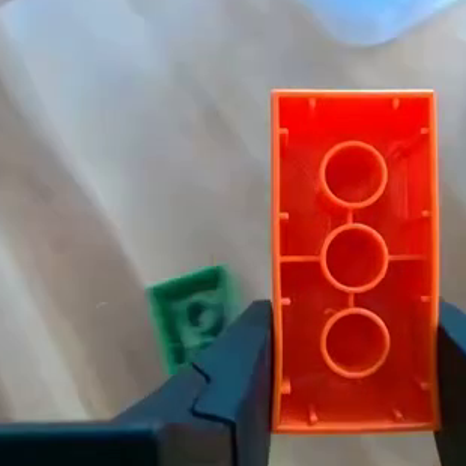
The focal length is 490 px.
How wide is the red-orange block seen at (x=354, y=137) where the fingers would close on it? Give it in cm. 3.0
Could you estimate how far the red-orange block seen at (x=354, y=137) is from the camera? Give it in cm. 9.6
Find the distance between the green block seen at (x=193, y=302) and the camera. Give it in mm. 190
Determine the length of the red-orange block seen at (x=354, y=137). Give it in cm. 6.3
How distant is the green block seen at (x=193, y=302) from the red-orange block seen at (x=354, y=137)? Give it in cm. 11.6
